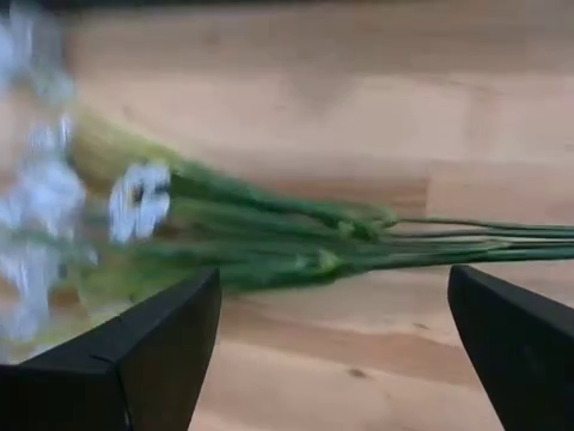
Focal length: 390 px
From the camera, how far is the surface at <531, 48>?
124 millimeters
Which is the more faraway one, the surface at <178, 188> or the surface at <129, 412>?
the surface at <178, 188>
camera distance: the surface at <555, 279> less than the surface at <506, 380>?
nope
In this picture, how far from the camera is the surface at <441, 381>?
154 millimeters
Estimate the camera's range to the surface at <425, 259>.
146 millimeters
